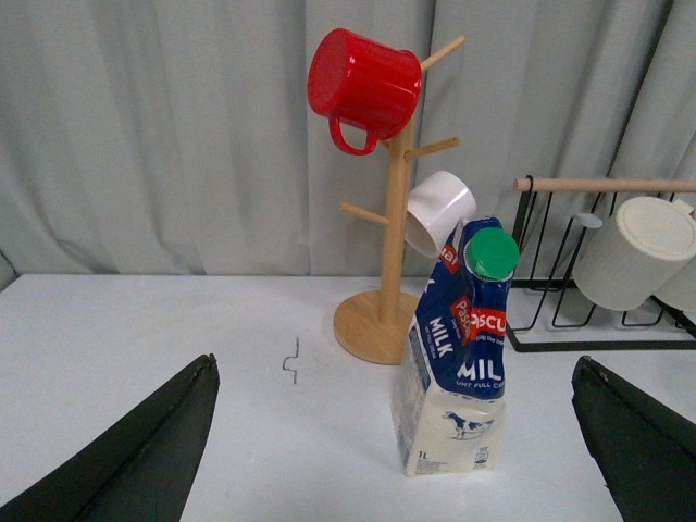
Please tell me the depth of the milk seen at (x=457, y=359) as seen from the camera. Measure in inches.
11.0

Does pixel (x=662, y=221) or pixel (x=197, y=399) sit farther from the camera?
pixel (x=662, y=221)

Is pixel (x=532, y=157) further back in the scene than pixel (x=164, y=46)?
Yep.

